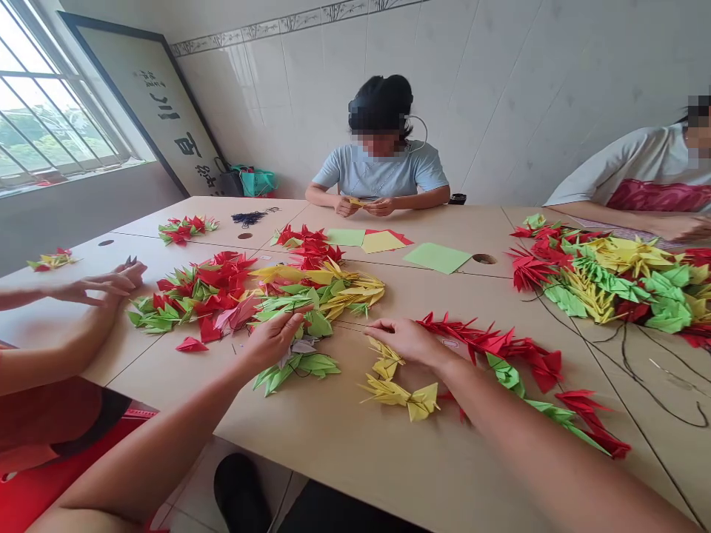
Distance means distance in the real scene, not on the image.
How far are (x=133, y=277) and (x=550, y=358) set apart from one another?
2.857 ft

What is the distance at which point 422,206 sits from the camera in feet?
2.982

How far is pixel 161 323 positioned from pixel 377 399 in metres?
0.445

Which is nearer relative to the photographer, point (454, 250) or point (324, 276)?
point (324, 276)

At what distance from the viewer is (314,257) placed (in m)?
0.559

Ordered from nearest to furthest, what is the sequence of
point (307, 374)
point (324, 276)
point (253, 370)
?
point (253, 370) → point (307, 374) → point (324, 276)

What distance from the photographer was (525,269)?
586 mm

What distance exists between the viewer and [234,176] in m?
1.898

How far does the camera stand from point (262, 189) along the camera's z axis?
6.346 ft

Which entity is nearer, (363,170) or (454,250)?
(454,250)

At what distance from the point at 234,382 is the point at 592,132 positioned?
2399 mm

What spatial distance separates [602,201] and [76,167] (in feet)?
8.396

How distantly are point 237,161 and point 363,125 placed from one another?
171.6 centimetres

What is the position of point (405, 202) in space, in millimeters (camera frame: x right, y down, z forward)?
(161, -288, 845)

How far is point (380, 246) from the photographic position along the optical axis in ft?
2.344

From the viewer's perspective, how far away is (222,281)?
1.660 ft

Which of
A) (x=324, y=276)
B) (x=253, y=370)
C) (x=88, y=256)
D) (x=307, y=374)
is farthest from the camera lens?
(x=88, y=256)

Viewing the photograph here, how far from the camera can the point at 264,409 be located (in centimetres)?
31.1

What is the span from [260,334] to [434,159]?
0.990m

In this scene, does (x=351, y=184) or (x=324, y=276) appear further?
(x=351, y=184)

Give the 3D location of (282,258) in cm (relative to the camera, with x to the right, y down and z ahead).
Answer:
(-19.8, -3.0, 60.9)

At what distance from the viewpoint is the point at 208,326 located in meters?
0.407

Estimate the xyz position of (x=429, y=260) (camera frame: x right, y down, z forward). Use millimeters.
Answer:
(180, -21, 643)
